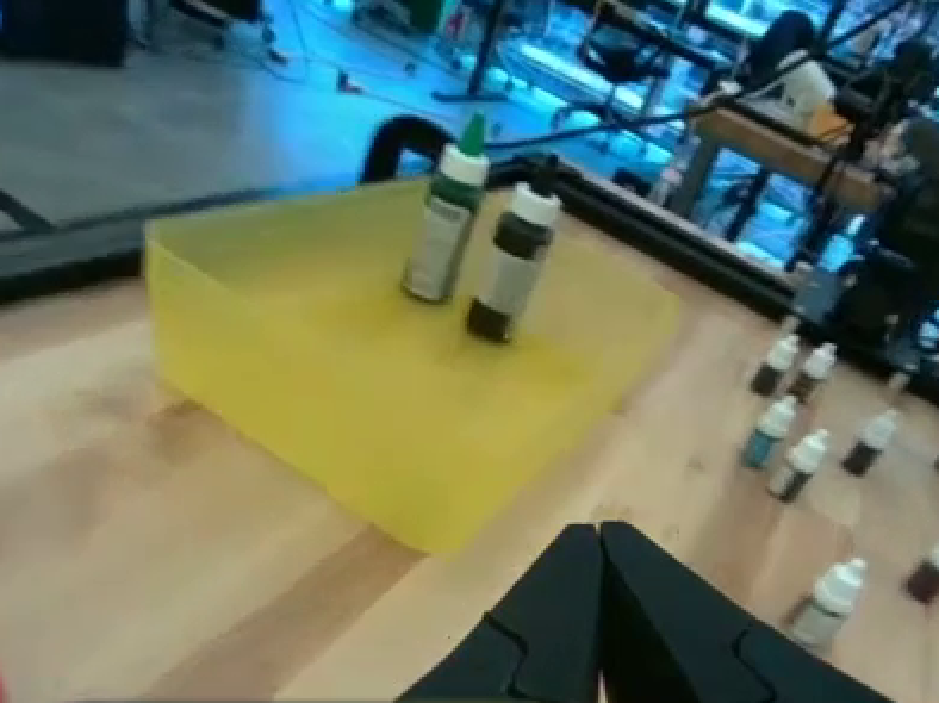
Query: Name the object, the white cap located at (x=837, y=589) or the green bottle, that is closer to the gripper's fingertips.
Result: white cap
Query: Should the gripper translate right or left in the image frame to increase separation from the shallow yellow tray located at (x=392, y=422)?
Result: right
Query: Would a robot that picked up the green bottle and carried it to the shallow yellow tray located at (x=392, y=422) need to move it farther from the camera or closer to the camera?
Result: closer
